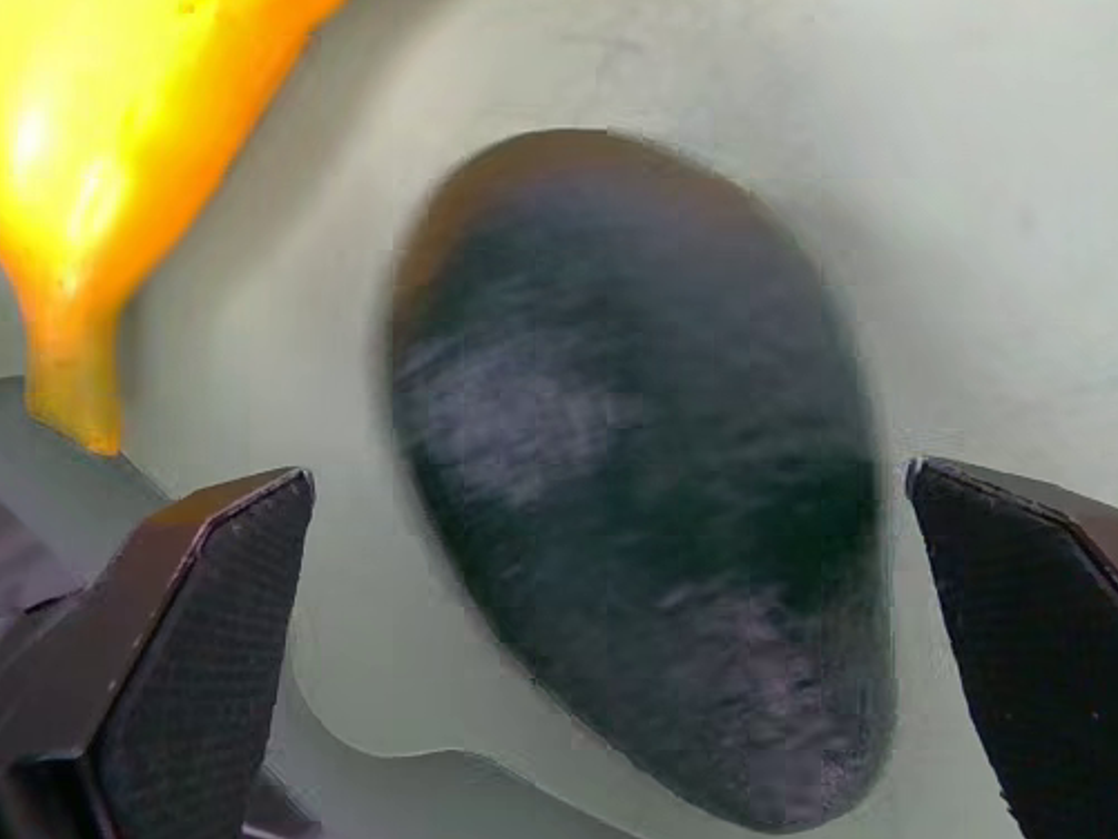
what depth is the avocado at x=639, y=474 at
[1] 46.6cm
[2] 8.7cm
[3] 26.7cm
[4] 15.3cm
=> [2]
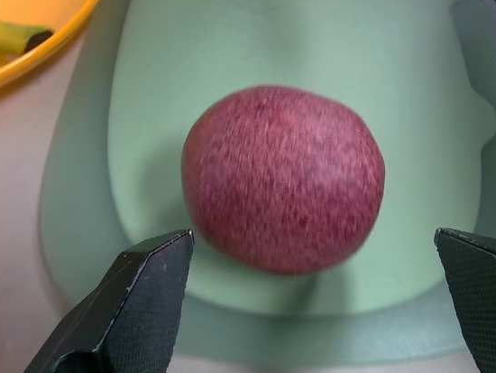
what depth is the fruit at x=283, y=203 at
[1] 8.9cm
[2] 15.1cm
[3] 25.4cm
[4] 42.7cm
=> [1]
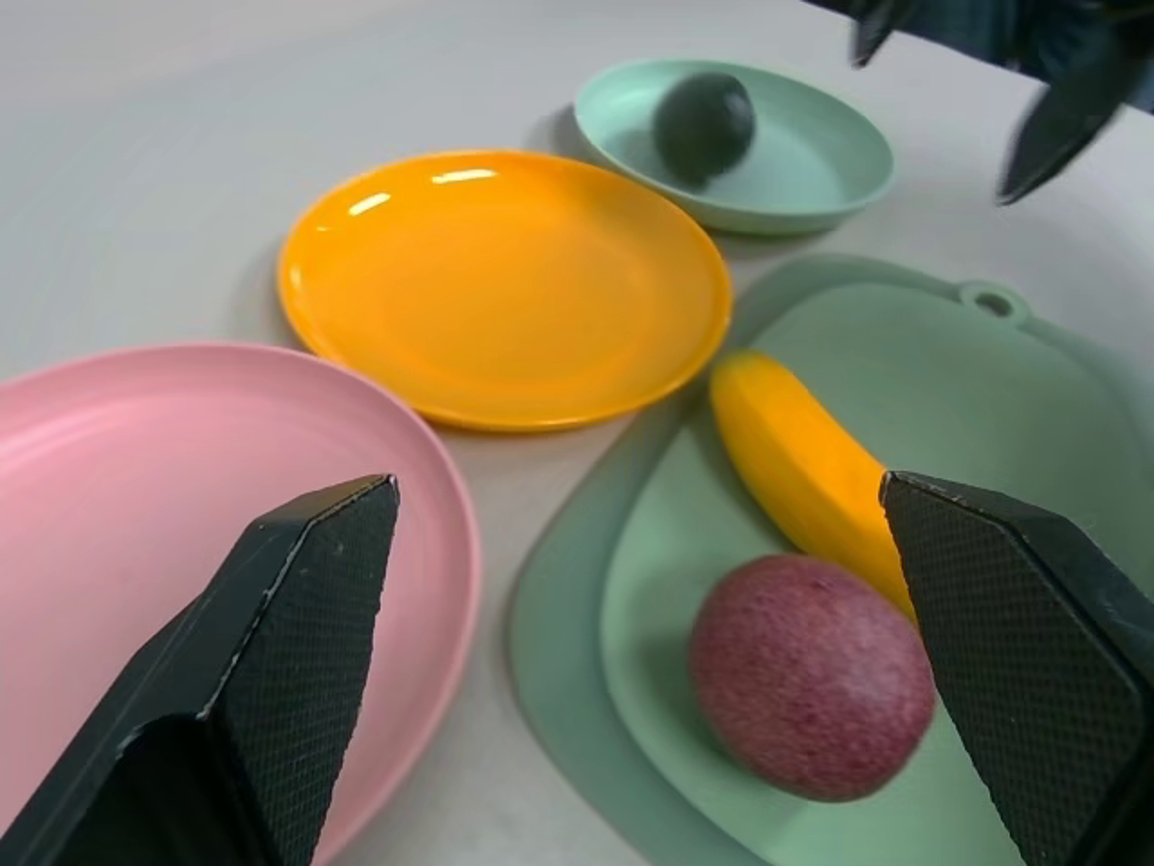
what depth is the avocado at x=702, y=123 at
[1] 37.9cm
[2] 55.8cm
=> [1]
